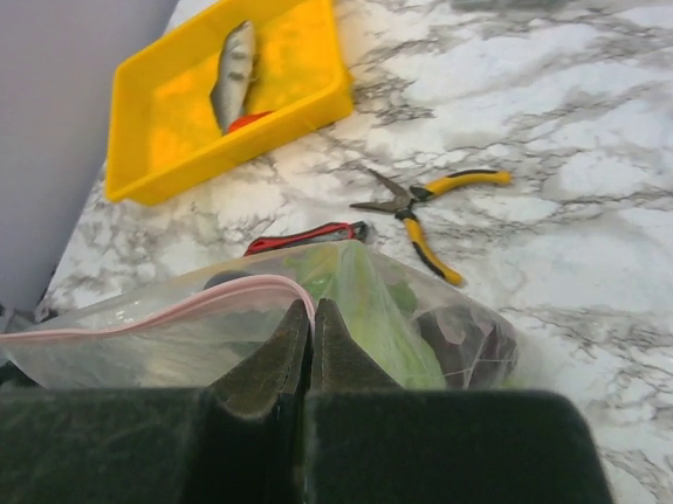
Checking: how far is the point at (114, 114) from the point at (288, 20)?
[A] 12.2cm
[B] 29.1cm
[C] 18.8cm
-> B
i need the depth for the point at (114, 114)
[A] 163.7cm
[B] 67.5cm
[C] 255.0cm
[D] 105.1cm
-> B
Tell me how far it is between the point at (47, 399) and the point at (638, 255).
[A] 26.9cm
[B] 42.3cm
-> B
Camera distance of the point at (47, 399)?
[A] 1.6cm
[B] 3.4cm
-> B
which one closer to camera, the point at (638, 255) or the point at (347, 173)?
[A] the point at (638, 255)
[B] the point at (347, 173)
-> A
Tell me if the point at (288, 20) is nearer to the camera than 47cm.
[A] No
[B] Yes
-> A
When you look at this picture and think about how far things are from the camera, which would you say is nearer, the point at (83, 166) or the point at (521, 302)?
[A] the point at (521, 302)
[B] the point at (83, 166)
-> A
